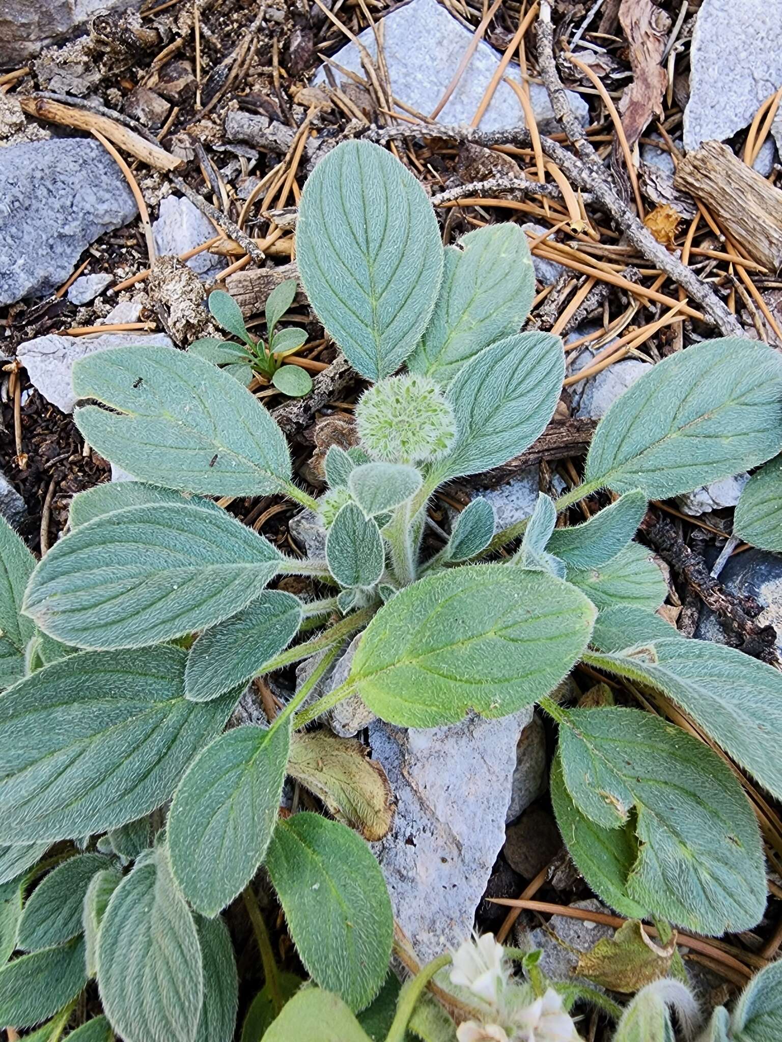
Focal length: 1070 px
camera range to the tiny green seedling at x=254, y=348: 24.9 centimeters.
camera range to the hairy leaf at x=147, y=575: 19.0 centimeters.
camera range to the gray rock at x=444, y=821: 20.5 centimeters.
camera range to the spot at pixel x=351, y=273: 23.0 centimeters.
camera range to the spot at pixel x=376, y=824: 20.5 centimeters.
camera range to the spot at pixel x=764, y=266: 25.2 centimeters.
